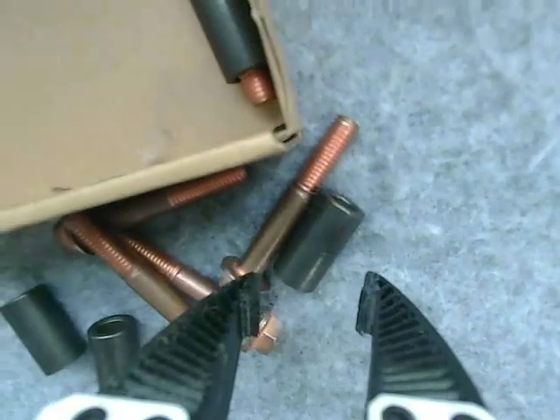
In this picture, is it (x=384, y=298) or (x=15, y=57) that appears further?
(x=15, y=57)

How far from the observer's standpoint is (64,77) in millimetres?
143

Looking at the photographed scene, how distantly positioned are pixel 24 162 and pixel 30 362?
9.4 centimetres

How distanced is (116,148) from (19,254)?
68 mm

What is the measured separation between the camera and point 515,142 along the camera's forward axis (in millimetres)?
131

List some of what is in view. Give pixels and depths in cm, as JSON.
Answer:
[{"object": "black sleeve", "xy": [319, 238], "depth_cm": 13.4}, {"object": "copper bolt", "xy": [292, 200], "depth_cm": 13.8}]

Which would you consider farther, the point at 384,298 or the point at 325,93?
the point at 325,93

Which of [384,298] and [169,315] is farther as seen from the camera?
[169,315]

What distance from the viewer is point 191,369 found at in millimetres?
86

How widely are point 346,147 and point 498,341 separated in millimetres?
93

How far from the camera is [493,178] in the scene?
0.135 metres

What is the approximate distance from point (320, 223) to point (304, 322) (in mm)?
48

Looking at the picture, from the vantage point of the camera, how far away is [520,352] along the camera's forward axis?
0.489ft

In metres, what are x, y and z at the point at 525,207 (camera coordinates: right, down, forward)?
(0.081, -0.001, 0.136)

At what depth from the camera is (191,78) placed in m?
0.139

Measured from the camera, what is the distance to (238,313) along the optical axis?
0.367ft

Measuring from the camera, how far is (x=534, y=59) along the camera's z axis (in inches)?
4.91

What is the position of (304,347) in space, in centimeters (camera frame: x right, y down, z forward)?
(0.6, 5.6, 16.1)
